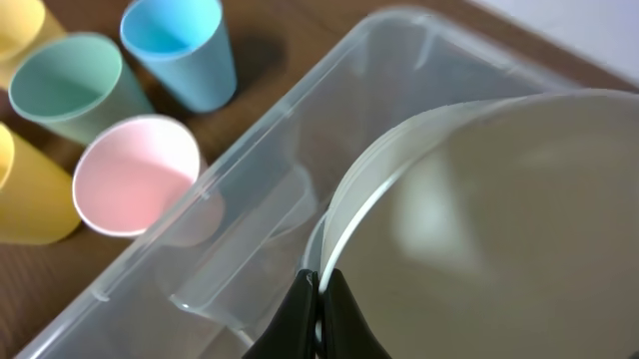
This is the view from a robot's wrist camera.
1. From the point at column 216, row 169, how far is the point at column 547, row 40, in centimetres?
roughly 36.1 cm
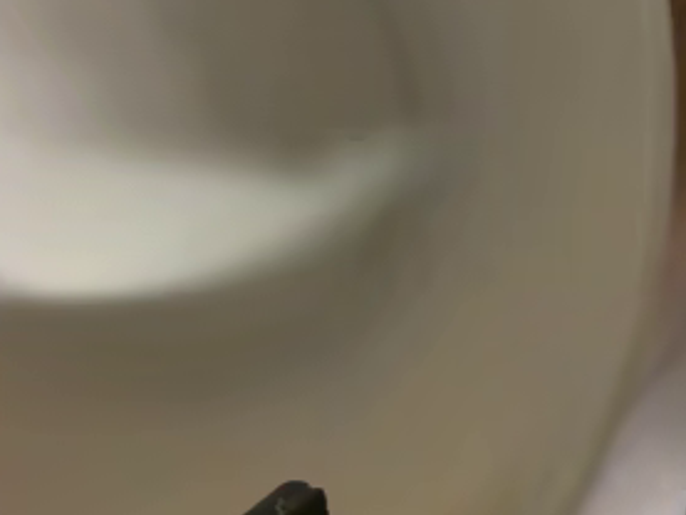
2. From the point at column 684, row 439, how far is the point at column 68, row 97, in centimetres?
roughly 12.7 cm
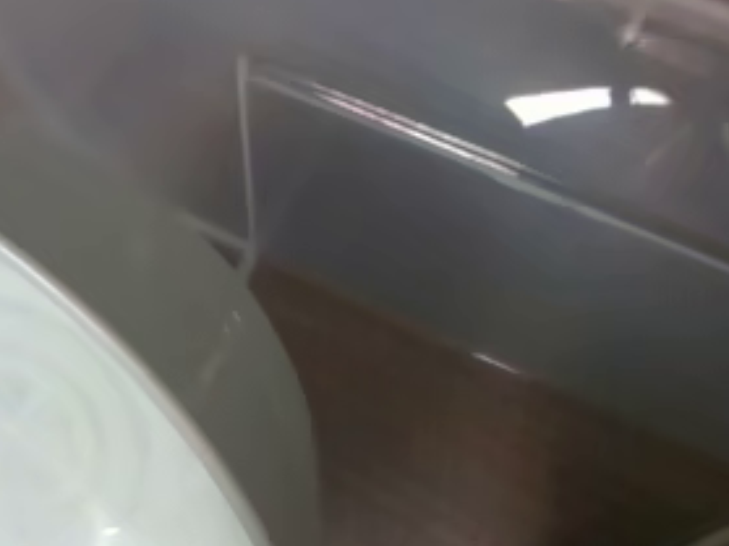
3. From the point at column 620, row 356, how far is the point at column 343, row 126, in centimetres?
roughly 9.7 cm
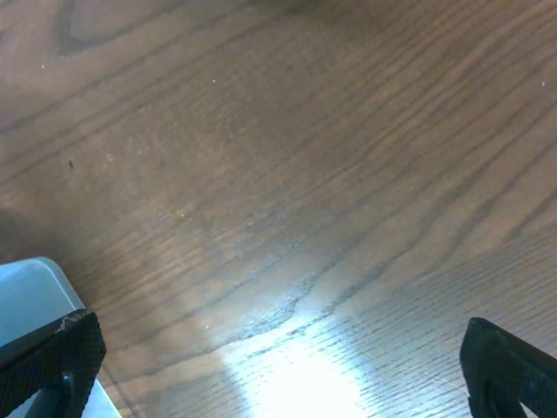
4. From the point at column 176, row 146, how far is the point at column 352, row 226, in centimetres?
roughly 13.0 cm
